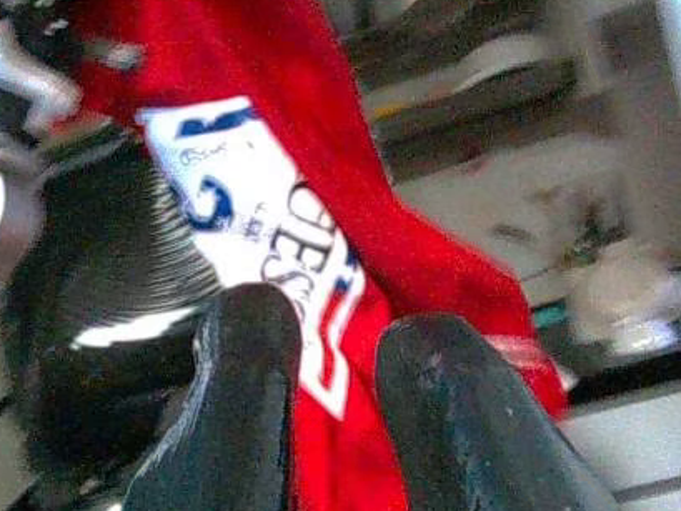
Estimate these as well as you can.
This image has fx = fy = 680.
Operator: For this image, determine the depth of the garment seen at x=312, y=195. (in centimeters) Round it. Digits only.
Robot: 34
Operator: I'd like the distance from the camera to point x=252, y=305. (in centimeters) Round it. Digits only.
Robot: 10
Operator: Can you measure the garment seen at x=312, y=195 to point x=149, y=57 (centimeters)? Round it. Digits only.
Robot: 11
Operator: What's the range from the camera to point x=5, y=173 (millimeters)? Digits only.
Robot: 307
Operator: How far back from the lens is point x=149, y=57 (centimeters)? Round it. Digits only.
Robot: 34
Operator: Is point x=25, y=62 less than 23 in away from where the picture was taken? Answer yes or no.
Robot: Yes
